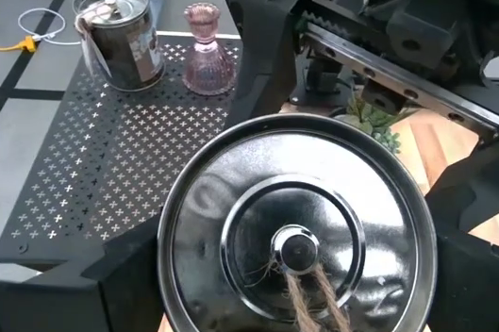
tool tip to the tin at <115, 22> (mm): 311
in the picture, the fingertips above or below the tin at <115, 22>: below
